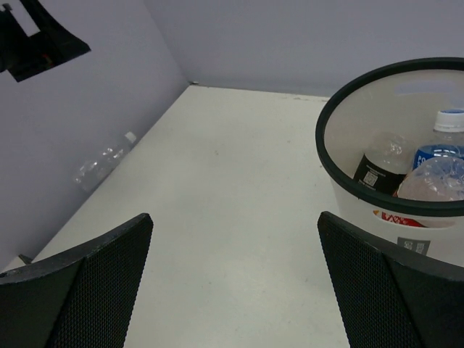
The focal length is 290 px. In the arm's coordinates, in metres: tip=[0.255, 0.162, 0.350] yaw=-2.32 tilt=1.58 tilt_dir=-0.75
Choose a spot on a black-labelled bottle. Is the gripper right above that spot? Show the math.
Black-labelled bottle: pixel (377, 173)
Spot straight below the gripper: (325, 339)
Offset right in the image ≈ 0.115 m
Offset up in the image ≈ 0.158 m
Image right, in the arm's axes = (cos(yaw), sin(yaw)) = (cos(-2.32), sin(-2.32)) = (-0.681, -0.732)
Image up, in the arm's axes = (-sin(yaw), cos(yaw)) = (0.732, -0.681)
Move = offset right × image right + offset up × image up = 0.115 × (-0.681, -0.732) + 0.158 × (0.732, -0.681) = (0.037, -0.192) m
Goal = tip + move = (0.255, 0.162) + (0.037, -0.192) = (0.292, -0.030) m
Length of the move = √(0.037² + (-0.192)²) = 0.196 m
Lined up (within 0.02 m)? 0.196 ≥ 0.02, so no
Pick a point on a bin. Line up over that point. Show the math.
Bin: pixel (347, 141)
Spot straight below the gripper: (325, 339)
Offset right in the image ≈ 0.088 m
Offset up in the image ≈ 0.184 m
Image right, in the arm's axes = (cos(yaw), sin(yaw)) = (cos(-2.32), sin(-2.32)) = (-0.681, -0.732)
Image up, in the arm's axes = (-sin(yaw), cos(yaw)) = (0.732, -0.681)
Move = offset right × image right + offset up × image up = 0.088 × (-0.681, -0.732) + 0.184 × (0.732, -0.681) = (0.075, -0.190) m
Goal = tip + move = (0.255, 0.162) + (0.075, -0.190) = (0.330, -0.028) m
Length of the move = √(0.075² + (-0.190)²) = 0.204 m
Already lined up (within 0.02 m)? 0.204 ≥ 0.02, so no
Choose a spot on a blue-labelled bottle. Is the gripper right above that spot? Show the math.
Blue-labelled bottle: pixel (439, 149)
Spot straight below the gripper: (325, 339)
Offset right in the image ≈ 0.184 m
Offset up in the image ≈ 0.155 m
Image right, in the arm's axes = (cos(yaw), sin(yaw)) = (cos(-2.32), sin(-2.32)) = (-0.681, -0.732)
Image up, in the arm's axes = (-sin(yaw), cos(yaw)) = (0.732, -0.681)
Move = offset right × image right + offset up × image up = 0.184 × (-0.681, -0.732) + 0.155 × (0.732, -0.681) = (-0.012, -0.240) m
Goal = tip + move = (0.255, 0.162) + (-0.012, -0.240) = (0.243, -0.078) m
Length of the move = √((-0.012)² + (-0.240)²) = 0.240 m
Lined up (within 0.02 m)? 0.240 ≥ 0.02, so no
